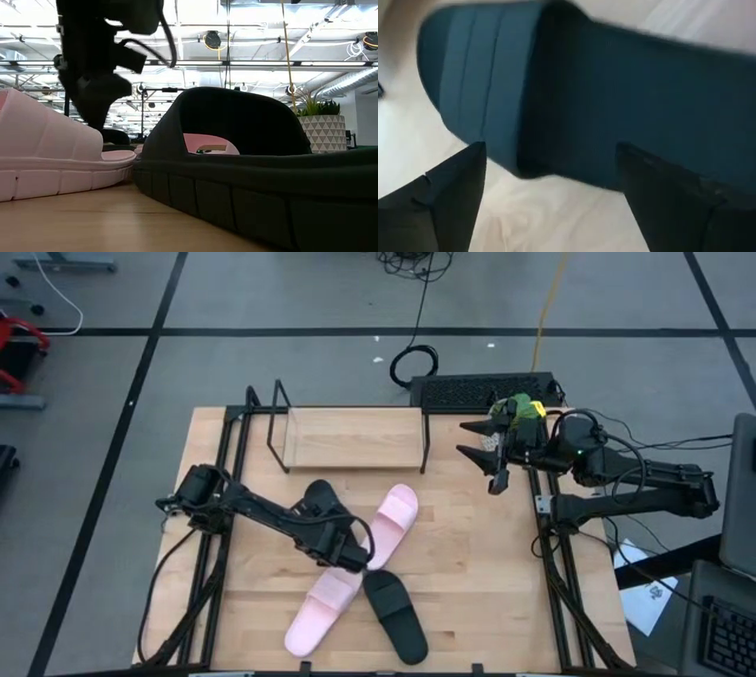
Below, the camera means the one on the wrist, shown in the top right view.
Measured along the approach axis, the fingertips are short of the black slide at (593, 108) by 4.1 cm.
Getting the TCP in line with the black slide at (593, 108) takes 2.5 cm to the right and 0.7 cm up.
